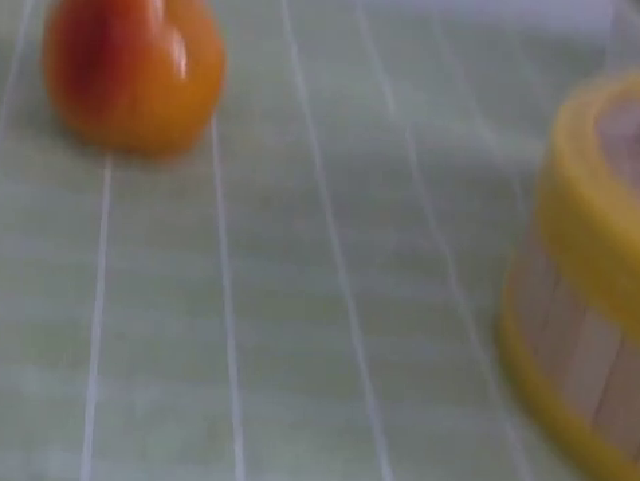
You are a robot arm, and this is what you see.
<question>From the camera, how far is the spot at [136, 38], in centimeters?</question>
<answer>Its depth is about 50.7 centimeters.</answer>
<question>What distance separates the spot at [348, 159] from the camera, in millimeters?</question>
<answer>I'd estimate 591 millimeters.</answer>
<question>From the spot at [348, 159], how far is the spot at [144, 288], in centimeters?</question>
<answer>About 16.5 centimeters, straight-line.</answer>
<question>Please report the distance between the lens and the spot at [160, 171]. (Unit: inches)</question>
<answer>It's roughly 21.3 inches from the lens.</answer>
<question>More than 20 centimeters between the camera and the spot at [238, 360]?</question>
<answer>Yes</answer>
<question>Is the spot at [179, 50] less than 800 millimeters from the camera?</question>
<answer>Yes</answer>
